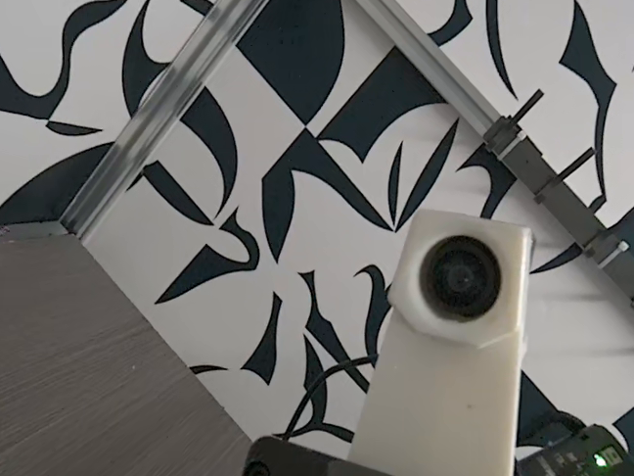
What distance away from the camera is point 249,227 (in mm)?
854

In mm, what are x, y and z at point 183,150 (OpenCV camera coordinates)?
(-174, -101, 870)

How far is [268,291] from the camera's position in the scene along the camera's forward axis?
2.800 feet

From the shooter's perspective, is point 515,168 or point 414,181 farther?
point 414,181

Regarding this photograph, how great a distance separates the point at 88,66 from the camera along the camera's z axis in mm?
711

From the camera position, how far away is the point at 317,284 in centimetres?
83.5

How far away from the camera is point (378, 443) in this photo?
0.176 meters

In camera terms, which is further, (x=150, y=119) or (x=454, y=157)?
(x=150, y=119)

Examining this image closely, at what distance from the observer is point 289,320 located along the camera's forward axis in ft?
2.783

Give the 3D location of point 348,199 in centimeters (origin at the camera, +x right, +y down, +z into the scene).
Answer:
(3.8, -4.0, 81.9)

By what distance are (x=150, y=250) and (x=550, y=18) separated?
54.8cm

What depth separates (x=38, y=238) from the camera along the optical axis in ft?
2.559

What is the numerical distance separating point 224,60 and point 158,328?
339 mm

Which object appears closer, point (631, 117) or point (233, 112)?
point (631, 117)

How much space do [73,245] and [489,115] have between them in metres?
0.518

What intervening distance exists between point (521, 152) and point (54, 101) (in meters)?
0.502

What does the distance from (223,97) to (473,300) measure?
0.712m

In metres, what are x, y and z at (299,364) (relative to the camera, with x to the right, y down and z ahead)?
(-0.023, 0.158, 0.848)

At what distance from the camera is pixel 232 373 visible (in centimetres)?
87.3

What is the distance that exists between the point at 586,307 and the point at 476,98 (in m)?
0.254

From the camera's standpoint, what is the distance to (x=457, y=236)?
0.183 meters
